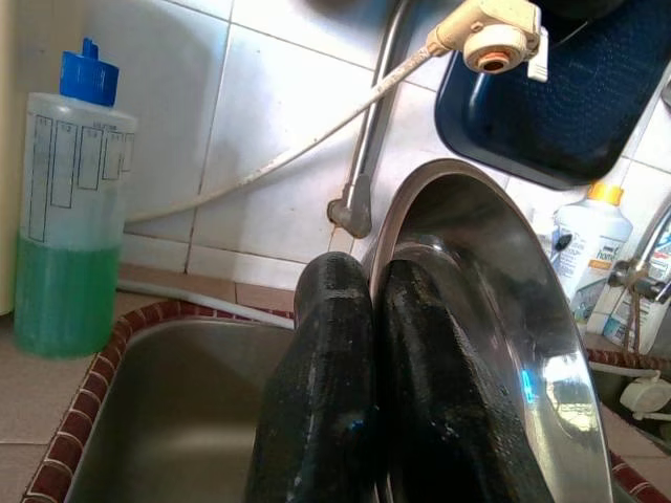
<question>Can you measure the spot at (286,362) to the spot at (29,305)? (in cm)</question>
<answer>28.5 cm</answer>
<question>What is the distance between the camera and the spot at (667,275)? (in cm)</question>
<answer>61.4 cm</answer>
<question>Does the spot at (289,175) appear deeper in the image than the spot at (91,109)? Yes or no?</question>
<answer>Yes</answer>
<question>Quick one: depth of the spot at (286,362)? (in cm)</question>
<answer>6.7 cm</answer>
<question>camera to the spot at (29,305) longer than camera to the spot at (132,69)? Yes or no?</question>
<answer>No</answer>
